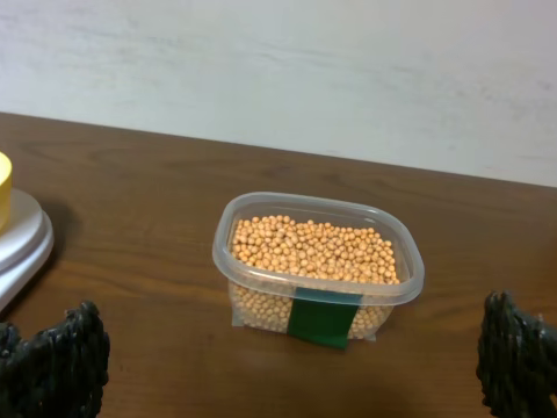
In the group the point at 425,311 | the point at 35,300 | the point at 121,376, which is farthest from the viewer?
the point at 425,311

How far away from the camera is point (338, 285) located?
253mm

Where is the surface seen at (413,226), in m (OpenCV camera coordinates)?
(0.172, 0.023, 0.476)

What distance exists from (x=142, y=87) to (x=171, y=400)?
1.529 feet

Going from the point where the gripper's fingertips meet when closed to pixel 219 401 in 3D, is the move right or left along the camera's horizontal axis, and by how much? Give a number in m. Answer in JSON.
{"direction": "left", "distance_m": 0.040}

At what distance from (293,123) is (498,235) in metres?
0.34

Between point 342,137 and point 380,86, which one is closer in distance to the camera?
point 380,86

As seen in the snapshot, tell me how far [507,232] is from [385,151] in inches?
8.66

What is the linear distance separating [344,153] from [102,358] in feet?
1.85

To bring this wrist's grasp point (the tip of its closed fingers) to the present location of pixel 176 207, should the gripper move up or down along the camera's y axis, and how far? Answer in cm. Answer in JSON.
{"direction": "up", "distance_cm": 3.6}

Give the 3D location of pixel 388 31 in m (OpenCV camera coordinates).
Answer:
(0.157, -0.252, 0.529)

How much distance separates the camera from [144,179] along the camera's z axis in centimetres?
48.8

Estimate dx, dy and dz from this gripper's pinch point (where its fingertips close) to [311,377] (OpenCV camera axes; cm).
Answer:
(2.2, 8.7, 17.6)

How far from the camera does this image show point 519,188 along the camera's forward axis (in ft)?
2.07

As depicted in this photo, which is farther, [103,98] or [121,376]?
[103,98]

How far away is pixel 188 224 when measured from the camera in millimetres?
413

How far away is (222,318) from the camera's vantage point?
1.011 feet

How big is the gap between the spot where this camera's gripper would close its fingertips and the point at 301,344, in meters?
0.21

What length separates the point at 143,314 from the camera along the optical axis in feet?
1.00

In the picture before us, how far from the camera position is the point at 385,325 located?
0.32m

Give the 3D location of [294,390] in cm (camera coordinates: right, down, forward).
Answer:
(1.1, 12.6, 26.1)

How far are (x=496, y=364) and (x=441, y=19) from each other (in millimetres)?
563

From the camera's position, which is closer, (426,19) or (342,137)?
(426,19)

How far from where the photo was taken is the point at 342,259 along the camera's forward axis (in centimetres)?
30.9

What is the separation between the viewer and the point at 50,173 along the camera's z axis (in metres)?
0.48

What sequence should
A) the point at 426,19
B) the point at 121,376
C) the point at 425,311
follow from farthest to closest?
the point at 426,19, the point at 425,311, the point at 121,376

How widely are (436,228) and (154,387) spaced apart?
0.38 metres
